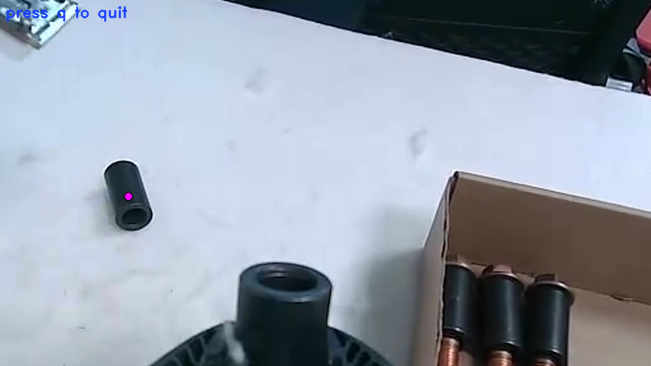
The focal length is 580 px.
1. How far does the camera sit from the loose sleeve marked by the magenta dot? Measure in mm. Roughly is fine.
272 mm
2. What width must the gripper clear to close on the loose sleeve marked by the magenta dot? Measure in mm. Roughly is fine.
17 mm
